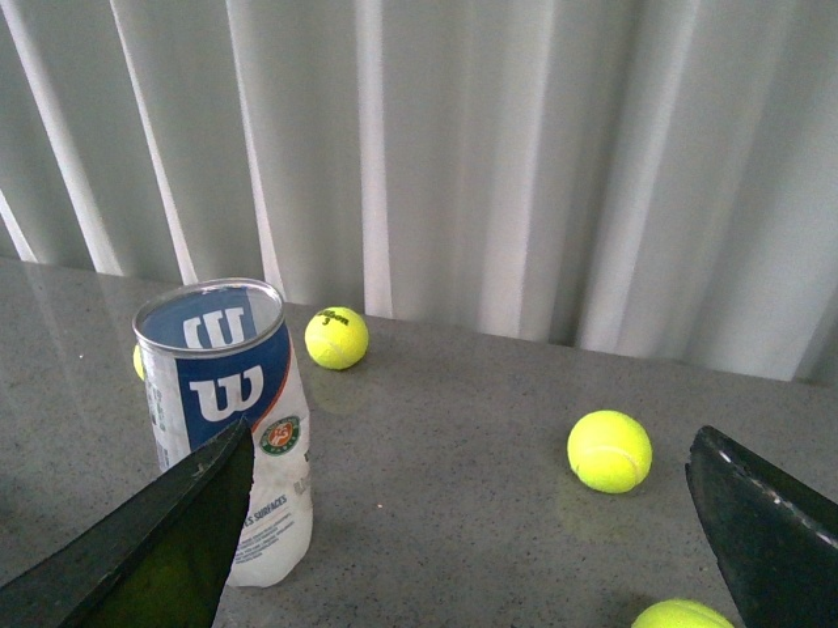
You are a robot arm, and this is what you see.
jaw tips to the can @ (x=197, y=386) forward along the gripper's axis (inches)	4.8
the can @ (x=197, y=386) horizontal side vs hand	left
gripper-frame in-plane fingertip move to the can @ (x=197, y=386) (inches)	4.5 to the left / 3.2 down
